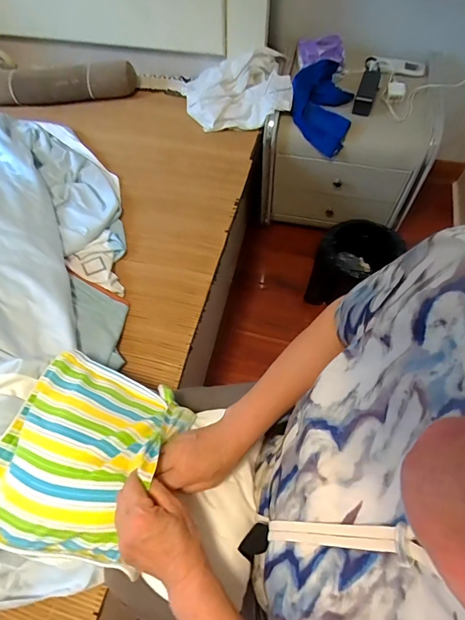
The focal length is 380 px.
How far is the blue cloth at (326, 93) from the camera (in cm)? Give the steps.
Opposite edges: (328, 59), (323, 156)
Actual size: about 30.4 cm
Apparent size = sqrt((328 - 323)^2 + (156 - 59)^2) = 97 px
Depth = focal length * actual size / apparent size = 380 * 30.4 / 97 = 119.1 cm
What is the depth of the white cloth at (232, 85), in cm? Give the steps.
Opposite edges: (184, 90), (292, 90)
Actual size: about 34.2 cm
Apparent size = 292 - 184 = 108 px
Depth = focal length * actual size / apparent size = 380 * 34.2 / 108 = 120.3 cm
